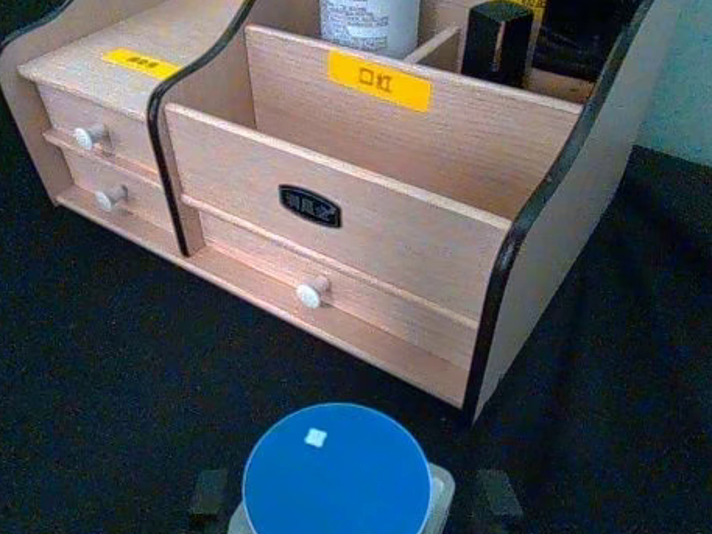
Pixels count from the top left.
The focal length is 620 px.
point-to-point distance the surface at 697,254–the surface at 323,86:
21 cm
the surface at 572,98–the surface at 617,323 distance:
11 cm
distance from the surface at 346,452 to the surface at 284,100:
19 cm
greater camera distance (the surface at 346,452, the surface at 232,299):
the surface at 232,299
